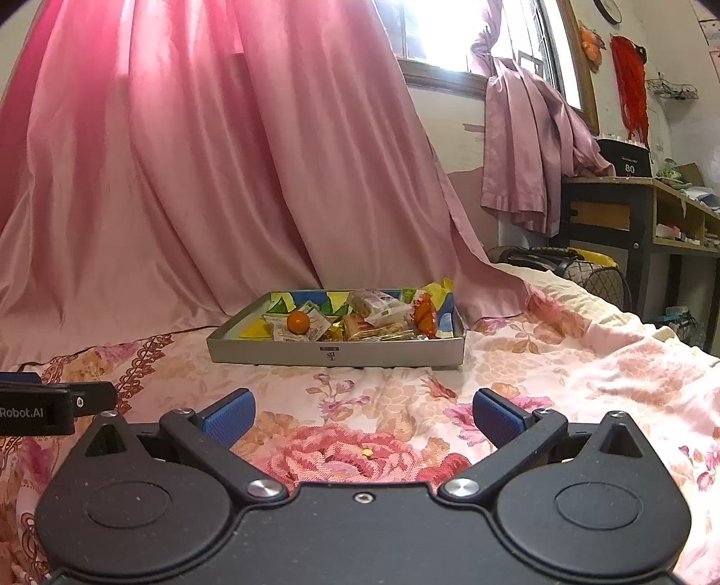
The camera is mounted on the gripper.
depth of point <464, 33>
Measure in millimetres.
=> 736 mm
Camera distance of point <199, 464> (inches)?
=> 2.5 in
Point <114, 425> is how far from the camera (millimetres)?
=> 68 mm
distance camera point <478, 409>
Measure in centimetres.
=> 12.5 cm
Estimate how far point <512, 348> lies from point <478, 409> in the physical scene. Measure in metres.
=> 0.340 m
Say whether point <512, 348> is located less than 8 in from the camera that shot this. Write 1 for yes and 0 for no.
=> 0
